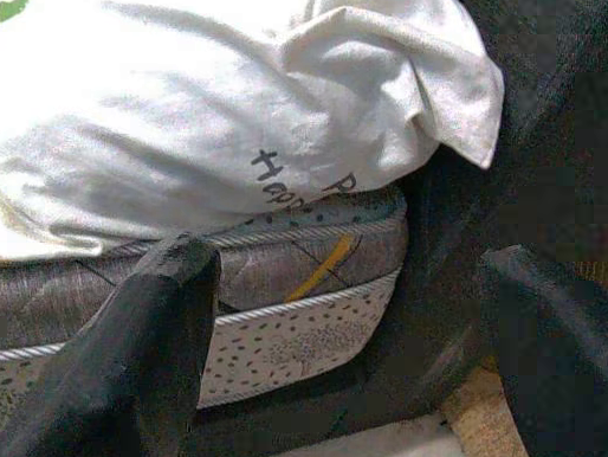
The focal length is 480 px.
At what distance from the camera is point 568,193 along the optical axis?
15.40 inches

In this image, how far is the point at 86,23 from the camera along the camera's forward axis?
28.6 centimetres

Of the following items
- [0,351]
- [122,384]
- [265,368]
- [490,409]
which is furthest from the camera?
[490,409]

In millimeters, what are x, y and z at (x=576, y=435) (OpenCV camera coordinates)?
(38, 29, 67)

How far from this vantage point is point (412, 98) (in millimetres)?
302

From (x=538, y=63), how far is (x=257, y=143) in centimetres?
18.9

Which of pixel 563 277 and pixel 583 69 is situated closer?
pixel 563 277

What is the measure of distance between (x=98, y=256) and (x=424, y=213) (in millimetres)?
264

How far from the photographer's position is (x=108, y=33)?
0.920ft

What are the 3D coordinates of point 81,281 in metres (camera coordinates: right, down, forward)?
(-0.145, 0.034, 0.315)

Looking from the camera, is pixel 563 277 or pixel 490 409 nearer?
pixel 563 277

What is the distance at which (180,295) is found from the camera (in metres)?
0.073

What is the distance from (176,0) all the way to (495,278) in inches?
10.13

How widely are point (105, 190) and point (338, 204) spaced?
0.591 feet

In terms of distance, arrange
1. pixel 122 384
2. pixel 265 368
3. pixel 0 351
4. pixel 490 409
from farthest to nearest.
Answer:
1. pixel 490 409
2. pixel 265 368
3. pixel 0 351
4. pixel 122 384

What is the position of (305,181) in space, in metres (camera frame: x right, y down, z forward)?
(0.001, -0.030, 0.315)

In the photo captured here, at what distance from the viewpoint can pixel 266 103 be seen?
28.2cm

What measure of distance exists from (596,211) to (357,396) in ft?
1.121

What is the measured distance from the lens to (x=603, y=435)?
6.1 cm

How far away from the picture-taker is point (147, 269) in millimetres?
77

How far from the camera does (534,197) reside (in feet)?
1.242

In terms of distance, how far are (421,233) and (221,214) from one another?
0.189 metres

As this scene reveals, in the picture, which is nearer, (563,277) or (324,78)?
(563,277)
